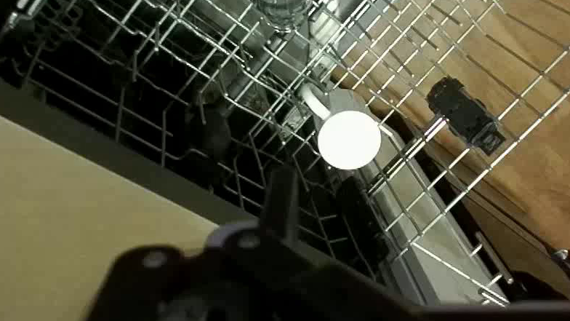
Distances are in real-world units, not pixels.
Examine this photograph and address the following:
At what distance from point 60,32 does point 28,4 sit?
15.1 centimetres

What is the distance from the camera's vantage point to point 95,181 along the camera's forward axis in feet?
1.263

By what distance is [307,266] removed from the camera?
106 millimetres

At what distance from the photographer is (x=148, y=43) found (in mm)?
669

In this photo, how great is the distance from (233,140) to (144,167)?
1.028ft

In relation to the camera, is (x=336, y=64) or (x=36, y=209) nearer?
(x=36, y=209)

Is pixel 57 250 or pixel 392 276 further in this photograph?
pixel 392 276

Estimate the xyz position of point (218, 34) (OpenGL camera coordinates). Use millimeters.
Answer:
(-84, 162, -690)

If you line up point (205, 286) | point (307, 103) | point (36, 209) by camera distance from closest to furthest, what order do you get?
point (205, 286)
point (36, 209)
point (307, 103)

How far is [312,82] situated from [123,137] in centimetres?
24.6

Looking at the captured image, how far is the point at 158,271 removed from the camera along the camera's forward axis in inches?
4.22

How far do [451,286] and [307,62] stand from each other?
14.46 inches

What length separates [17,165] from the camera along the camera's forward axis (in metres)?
0.370

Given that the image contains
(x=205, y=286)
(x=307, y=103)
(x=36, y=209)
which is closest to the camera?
(x=205, y=286)

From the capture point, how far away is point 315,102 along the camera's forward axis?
66.9 centimetres

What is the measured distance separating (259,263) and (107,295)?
1.11 inches

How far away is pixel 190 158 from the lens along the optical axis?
63.0cm

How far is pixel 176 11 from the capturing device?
2.113 ft

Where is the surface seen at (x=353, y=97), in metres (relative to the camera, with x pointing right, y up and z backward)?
(0.095, 0.087, -0.726)

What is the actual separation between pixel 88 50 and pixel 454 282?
22.05 inches

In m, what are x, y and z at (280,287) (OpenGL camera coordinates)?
(-0.001, -0.022, -0.095)

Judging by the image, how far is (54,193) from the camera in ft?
1.266
